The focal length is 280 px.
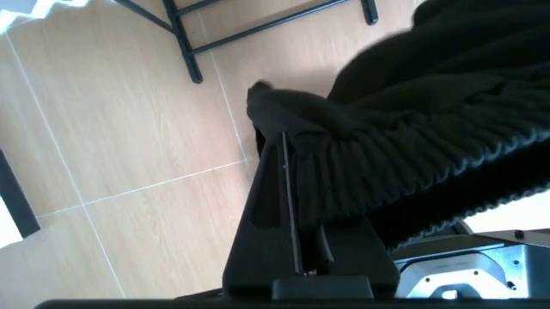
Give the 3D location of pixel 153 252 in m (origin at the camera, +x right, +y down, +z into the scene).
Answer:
(-0.563, 0.472, 1.353)

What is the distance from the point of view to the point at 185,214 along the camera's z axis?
1.320 metres

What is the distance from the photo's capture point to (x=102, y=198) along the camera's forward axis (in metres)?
1.325

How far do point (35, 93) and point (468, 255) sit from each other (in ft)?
5.445

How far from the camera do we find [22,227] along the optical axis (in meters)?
1.298

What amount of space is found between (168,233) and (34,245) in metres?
0.683

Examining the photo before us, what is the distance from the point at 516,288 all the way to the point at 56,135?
1.622 meters

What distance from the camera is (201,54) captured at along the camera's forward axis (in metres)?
1.206

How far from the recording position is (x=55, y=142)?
4.247ft

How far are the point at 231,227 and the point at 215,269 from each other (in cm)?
23.4

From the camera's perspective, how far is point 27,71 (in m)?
1.283

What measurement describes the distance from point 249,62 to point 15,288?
1.612 metres

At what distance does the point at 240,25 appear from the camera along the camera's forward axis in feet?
3.862

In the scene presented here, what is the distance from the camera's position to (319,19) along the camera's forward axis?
1.152 meters

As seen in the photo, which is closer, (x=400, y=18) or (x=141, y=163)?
(x=400, y=18)

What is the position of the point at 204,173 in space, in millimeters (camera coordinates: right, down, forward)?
(-303, 87, 1288)

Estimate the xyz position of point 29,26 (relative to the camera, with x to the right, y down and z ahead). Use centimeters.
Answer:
(-106.3, -56.7, 124.8)

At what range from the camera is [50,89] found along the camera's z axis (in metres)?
1.271

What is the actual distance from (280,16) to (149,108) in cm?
68.9

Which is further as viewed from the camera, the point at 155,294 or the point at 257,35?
the point at 155,294
